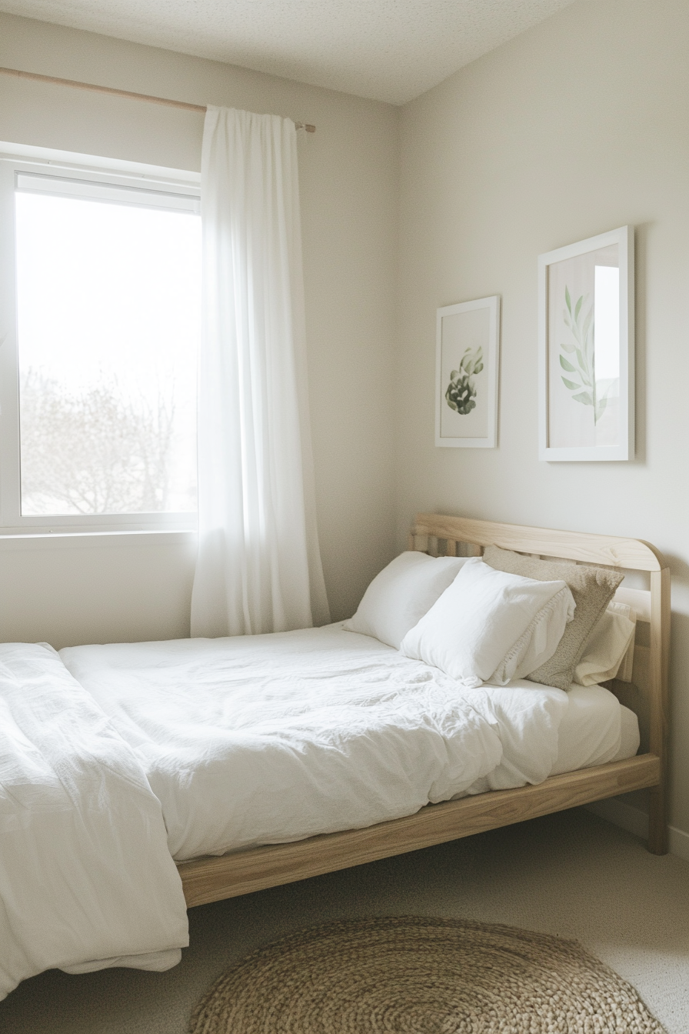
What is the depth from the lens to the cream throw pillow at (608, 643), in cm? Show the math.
Edge pixels: (612, 601), (605, 681)
Physical size parallel to the image plane ~ 24.8 cm
Size in the image = sqrt((612 - 605)**2 + (681 - 601)**2) = 80 px
Focal length ~ 800 px
Distance = focal length * physical size / size in the image = 800 * 24.8 / 80 = 248.0 cm
